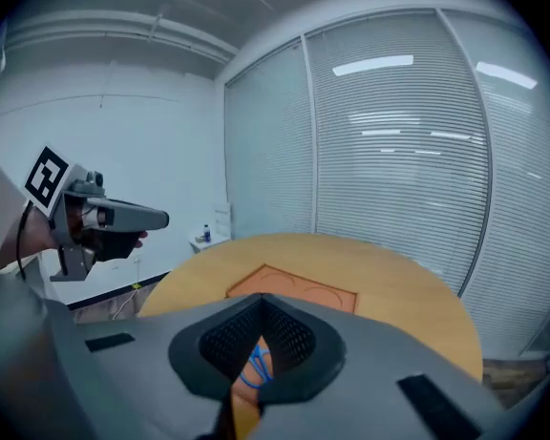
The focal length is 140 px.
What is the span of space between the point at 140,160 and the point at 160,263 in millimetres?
1229

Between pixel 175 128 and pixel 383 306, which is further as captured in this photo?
pixel 175 128

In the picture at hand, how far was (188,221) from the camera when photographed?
1671 mm

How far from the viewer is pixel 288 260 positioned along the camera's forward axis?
57.2 centimetres

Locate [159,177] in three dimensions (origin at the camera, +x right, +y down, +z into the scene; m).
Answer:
(-1.293, -0.499, 1.326)

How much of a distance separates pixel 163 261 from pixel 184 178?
1.056m

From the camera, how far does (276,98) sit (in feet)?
3.506

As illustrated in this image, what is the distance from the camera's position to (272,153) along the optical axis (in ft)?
3.978

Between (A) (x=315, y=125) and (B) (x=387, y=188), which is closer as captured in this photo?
(B) (x=387, y=188)

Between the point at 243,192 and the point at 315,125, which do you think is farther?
the point at 243,192

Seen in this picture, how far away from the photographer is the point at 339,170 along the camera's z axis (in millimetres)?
893

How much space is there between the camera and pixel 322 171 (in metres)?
0.967

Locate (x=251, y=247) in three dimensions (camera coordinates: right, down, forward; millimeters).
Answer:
(-114, 135, 689)

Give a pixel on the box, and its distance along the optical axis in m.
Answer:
[296,287], 0.302 m

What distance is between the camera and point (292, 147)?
1.078 metres

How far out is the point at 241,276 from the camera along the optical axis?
0.456 m

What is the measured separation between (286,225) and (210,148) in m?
1.496

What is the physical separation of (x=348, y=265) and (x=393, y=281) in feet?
0.580

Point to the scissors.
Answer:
(260, 363)
